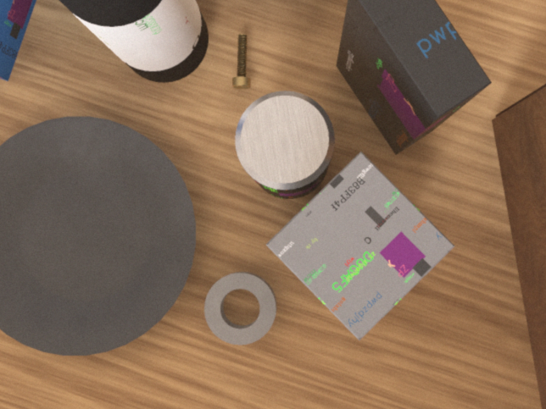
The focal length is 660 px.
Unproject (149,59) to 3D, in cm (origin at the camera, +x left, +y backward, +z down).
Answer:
(9.1, -48.7, -10.7)

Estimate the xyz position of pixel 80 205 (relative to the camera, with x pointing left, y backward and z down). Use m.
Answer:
(0.160, -0.554, 0.001)

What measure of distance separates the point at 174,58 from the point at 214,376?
25.9 centimetres

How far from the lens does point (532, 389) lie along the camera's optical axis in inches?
20.96

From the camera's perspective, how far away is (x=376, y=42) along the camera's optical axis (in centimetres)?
39.5

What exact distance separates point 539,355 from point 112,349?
1.115ft

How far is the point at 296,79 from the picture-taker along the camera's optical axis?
55.4cm

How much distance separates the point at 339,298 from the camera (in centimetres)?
34.3

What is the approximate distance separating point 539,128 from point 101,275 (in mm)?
360

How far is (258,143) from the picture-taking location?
1.411 ft

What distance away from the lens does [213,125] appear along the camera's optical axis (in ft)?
1.823

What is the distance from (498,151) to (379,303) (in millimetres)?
255

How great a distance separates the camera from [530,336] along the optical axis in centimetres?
53.2

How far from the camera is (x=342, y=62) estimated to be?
52.0cm

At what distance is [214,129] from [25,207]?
170mm

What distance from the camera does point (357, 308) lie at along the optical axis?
34.3 centimetres

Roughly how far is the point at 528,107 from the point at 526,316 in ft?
0.592

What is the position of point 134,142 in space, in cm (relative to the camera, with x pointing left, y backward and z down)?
(11.3, -53.7, -5.0)
